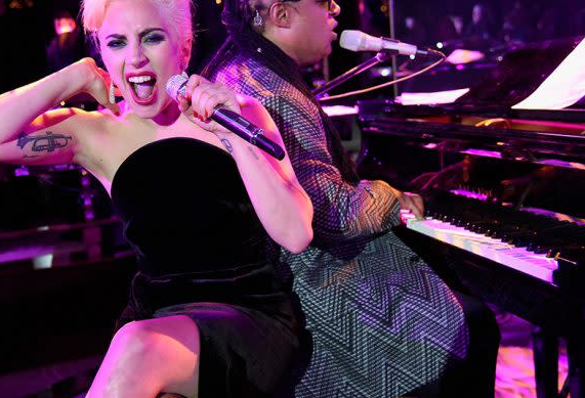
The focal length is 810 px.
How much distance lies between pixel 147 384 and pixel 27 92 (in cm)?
86

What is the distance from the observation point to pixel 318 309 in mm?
2134

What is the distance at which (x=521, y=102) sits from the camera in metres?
2.67

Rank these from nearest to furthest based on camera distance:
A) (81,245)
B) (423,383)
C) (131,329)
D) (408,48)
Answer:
(131,329), (423,383), (408,48), (81,245)

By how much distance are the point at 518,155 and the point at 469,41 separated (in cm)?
405

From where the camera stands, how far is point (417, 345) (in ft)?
6.80

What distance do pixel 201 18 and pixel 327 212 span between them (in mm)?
2657

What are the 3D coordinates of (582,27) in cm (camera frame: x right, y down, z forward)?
(230, -137, 649)

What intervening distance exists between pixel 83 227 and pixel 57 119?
2796 mm

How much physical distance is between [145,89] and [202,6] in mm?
2645

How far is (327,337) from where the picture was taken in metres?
2.12

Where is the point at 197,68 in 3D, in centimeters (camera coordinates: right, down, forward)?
(-51, -70, 430)

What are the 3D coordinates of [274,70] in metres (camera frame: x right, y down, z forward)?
(-0.05, -0.37, 2.32)

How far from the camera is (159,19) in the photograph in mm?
2009

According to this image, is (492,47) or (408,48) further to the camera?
(492,47)

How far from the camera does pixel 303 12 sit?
243 centimetres

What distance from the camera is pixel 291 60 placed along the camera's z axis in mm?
2390

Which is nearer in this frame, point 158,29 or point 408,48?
point 158,29

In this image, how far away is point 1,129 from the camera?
2.09 meters

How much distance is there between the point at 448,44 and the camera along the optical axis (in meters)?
5.97

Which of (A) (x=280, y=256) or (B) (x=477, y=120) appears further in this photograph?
(B) (x=477, y=120)

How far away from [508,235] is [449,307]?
0.34 metres

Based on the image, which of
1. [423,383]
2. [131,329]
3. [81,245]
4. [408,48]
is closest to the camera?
[131,329]
